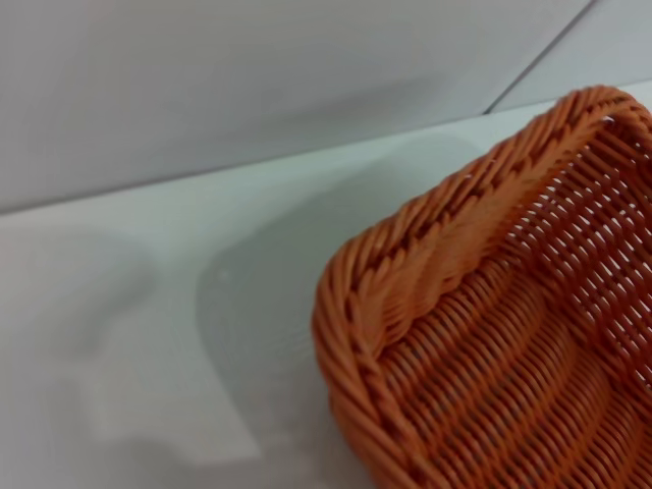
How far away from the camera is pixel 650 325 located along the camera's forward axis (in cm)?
33.0

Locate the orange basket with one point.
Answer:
[489,326]
